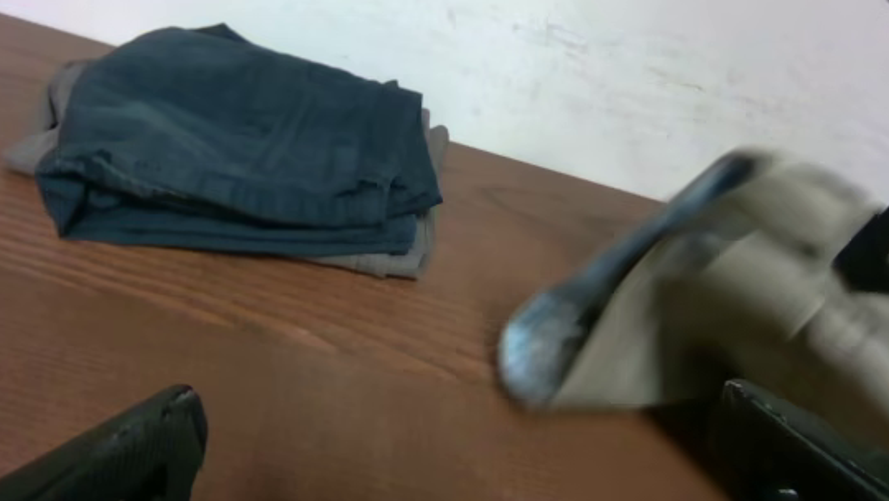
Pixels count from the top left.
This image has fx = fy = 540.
| distance from the dark blue garment at (x=234, y=149) to the cloth at (x=731, y=305) | 13.1 inches |
